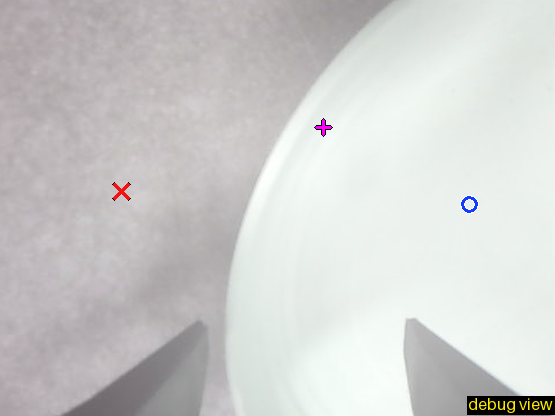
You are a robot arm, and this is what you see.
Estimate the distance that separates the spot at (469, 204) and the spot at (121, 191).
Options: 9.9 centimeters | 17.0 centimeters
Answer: 9.9 centimeters
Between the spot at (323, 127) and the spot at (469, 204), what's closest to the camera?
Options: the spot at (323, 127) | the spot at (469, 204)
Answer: the spot at (323, 127)
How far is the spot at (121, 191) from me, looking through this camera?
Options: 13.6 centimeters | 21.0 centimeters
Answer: 13.6 centimeters
